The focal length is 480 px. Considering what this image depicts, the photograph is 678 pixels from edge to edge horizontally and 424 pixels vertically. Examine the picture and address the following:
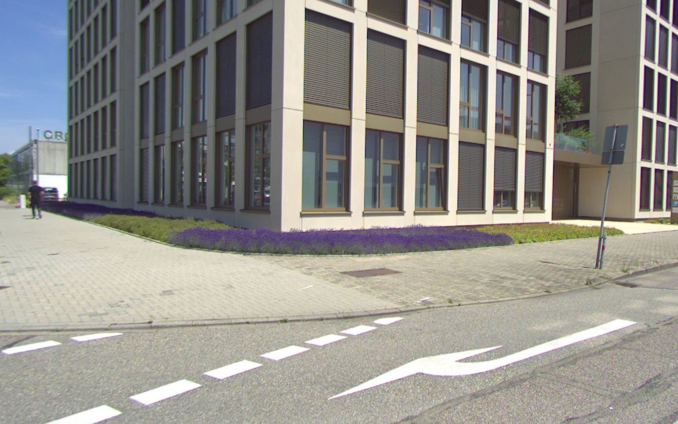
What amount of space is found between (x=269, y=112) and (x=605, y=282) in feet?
36.8

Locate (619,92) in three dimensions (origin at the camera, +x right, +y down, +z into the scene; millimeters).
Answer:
(20278, -8325, 33789)

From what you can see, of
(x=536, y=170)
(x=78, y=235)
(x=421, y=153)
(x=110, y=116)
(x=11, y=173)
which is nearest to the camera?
(x=78, y=235)

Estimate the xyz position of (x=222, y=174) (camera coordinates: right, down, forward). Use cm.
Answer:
(-478, -152, 2005)

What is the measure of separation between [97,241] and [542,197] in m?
21.2

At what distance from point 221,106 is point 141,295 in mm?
13081

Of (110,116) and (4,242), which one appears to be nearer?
(4,242)

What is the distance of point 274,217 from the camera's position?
1578 cm

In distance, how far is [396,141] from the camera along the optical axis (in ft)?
63.2

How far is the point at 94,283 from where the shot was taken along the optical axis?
27.6 feet

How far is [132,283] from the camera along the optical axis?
8477 mm

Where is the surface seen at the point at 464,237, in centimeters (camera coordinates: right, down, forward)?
(391, 76, 1473)

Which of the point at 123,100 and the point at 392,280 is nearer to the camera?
the point at 392,280

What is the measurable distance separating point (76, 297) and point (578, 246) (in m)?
15.0

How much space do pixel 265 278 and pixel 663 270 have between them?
9970mm

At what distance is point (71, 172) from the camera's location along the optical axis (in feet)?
147

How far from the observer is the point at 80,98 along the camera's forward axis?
4250 centimetres

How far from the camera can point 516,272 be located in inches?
429

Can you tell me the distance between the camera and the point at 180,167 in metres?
23.2

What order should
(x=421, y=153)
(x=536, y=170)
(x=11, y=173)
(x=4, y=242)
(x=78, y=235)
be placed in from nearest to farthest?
(x=4, y=242), (x=78, y=235), (x=421, y=153), (x=536, y=170), (x=11, y=173)

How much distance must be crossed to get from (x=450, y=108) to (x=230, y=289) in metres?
14.8

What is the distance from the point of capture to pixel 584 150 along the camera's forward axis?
33.8m
